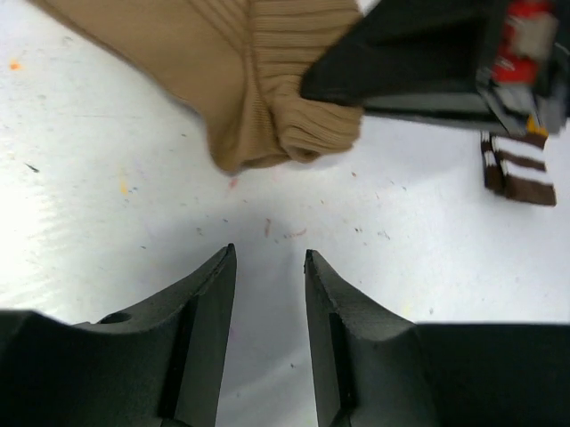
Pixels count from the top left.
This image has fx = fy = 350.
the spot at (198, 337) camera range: 86 millimeters
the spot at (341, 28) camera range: 152 millimeters
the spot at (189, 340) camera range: 79 millimeters
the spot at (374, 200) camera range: 206 millimeters
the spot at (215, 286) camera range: 106 millimeters
